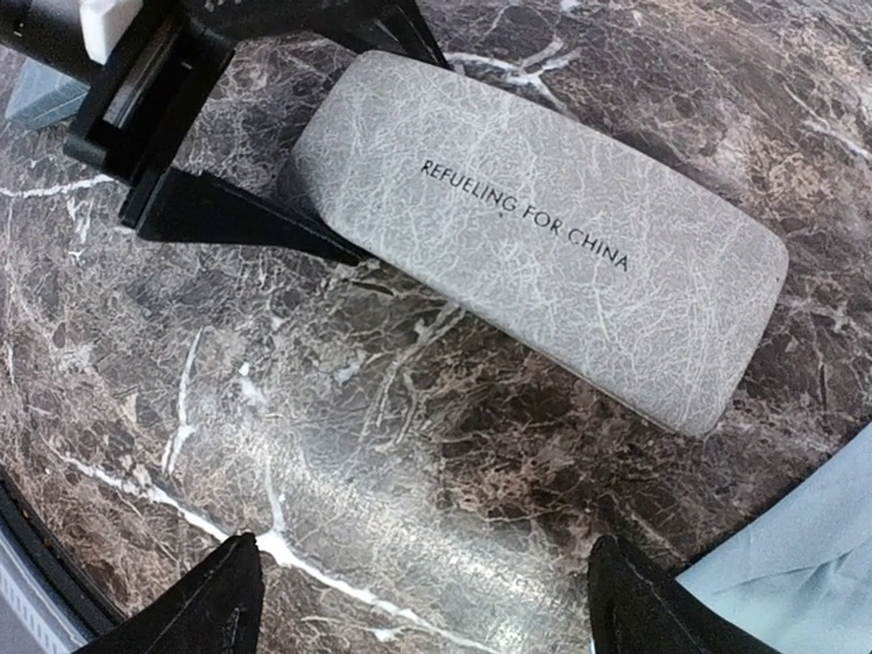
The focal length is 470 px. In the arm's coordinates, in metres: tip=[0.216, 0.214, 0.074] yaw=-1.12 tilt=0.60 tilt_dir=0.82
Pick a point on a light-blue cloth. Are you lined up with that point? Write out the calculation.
Light-blue cloth: pixel (788, 579)
Going straight down, the gripper lands at: (470, 496)
Offset right in the picture ≈ 0.123 m
Offset up in the picture ≈ -0.039 m
Picture right, in the arm's axes = (cos(yaw), sin(yaw)) = (cos(-1.12), sin(-1.12)) = (0.436, -0.900)
Picture up, in the arm's axes = (-sin(yaw), cos(yaw)) = (0.900, 0.436)
Move = offset right × picture right + offset up × picture up = 0.123 × (0.436, -0.900) + (-0.039) × (0.900, 0.436) = (0.019, -0.128) m
Target = tip + move = (0.216, 0.214) + (0.019, -0.128) = (0.235, 0.086) m
Distance to move = √(0.019² + (-0.128)²) = 0.129 m
Lined up (within 0.02 m)? 0.129 ≥ 0.02, so no
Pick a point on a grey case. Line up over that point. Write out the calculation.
Grey case: pixel (589, 251)
Going straight down, the gripper lands at: (470, 496)
Offset right in the picture ≈ 0.040 m
Offset up in the picture ≈ 0.075 m
Picture right, in the arm's axes = (cos(yaw), sin(yaw)) = (cos(-1.12), sin(-1.12)) = (0.436, -0.900)
Picture up, in the arm's axes = (-sin(yaw), cos(yaw)) = (0.900, 0.436)
Move = offset right × picture right + offset up × picture up = 0.040 × (0.436, -0.900) + 0.075 × (0.900, 0.436) = (0.085, -0.003) m
Target = tip + move = (0.216, 0.214) + (0.085, -0.003) = (0.301, 0.211) m
Distance to move = √(0.085² + (-0.003)²) = 0.085 m
Already lined up (within 0.02 m)? 0.085 ≥ 0.02, so no
